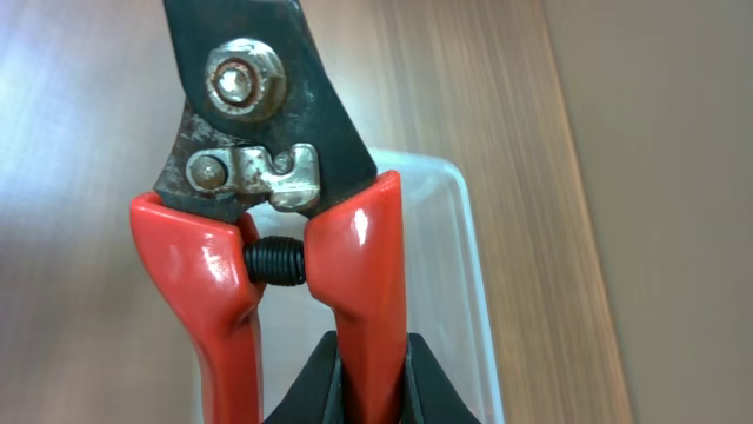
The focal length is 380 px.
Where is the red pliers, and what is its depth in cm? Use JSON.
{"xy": [271, 147], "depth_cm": 6.5}
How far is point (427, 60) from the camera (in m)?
0.460
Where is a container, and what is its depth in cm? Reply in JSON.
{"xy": [448, 317], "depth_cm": 37.6}
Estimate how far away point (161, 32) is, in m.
0.352
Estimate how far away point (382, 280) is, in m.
0.072
